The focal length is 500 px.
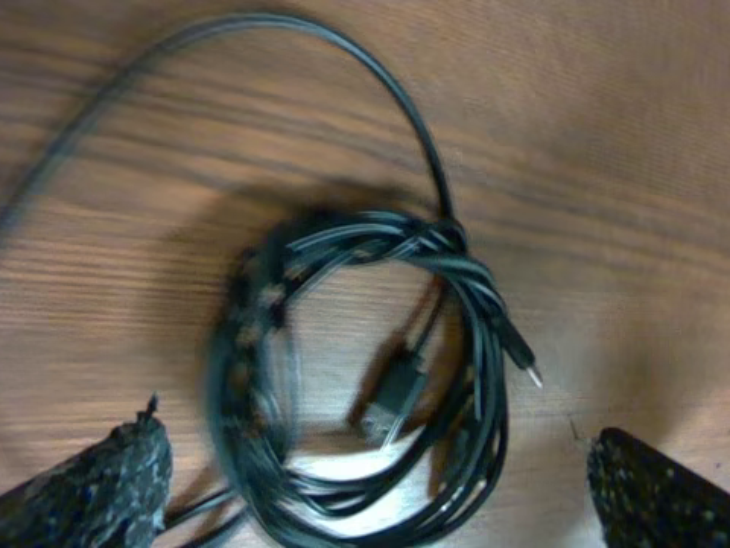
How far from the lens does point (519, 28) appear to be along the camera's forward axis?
176mm

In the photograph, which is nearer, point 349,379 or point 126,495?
point 126,495

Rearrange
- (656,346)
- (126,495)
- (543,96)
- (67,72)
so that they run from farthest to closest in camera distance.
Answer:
(656,346)
(543,96)
(67,72)
(126,495)

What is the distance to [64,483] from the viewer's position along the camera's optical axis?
0.069m

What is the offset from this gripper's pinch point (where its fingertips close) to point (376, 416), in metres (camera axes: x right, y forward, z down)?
(0.000, 0.076, 0.015)

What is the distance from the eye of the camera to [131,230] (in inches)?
5.44

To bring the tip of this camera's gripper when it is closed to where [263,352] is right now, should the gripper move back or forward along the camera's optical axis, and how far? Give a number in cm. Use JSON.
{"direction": "forward", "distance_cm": 5.9}

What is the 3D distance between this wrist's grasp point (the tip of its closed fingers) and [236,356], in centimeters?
6.9

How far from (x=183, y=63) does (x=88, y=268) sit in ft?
0.200

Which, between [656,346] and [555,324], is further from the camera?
[656,346]

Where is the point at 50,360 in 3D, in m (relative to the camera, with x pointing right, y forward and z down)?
(-0.084, 0.136, 0.023)

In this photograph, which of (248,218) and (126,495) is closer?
(126,495)

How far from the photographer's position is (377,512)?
18.6cm

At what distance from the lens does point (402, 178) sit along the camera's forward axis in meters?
0.167

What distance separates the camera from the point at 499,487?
0.686 feet

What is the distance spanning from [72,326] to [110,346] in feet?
0.036

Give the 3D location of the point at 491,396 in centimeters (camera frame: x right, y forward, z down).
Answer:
(4.7, 17.8, 4.5)

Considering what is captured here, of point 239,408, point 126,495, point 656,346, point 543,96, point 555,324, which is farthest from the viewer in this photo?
point 656,346

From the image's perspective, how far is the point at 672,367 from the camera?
0.244 m

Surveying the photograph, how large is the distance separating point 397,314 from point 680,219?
6.08 inches

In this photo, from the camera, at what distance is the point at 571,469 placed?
0.226 metres

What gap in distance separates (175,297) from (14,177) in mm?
49

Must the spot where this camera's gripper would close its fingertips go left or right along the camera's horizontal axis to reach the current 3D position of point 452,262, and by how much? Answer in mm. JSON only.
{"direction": "right", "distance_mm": 25}

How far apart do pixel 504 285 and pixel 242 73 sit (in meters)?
0.119

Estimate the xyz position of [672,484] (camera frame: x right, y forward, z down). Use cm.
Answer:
(4.6, 7.1, 3.2)

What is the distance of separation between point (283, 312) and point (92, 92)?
7.8 centimetres

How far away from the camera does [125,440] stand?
0.083m
